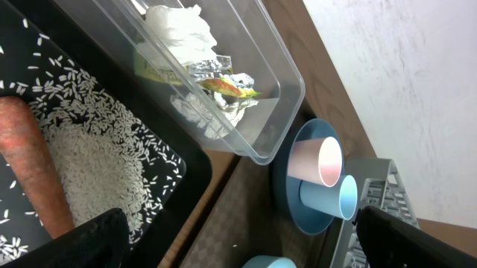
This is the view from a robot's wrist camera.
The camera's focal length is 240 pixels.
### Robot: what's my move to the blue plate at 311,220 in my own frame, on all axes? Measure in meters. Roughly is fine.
0.13 meters to the right, then 0.27 meters down, then 0.26 meters forward.

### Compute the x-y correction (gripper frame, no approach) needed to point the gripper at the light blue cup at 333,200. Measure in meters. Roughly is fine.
0.15 meters to the right, then 0.20 meters down.

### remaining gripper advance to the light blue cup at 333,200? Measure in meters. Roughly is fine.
About 0.24 meters.

